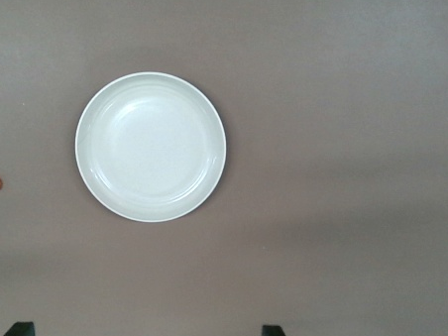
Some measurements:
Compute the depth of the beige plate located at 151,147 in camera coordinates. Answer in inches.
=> 20.5 inches
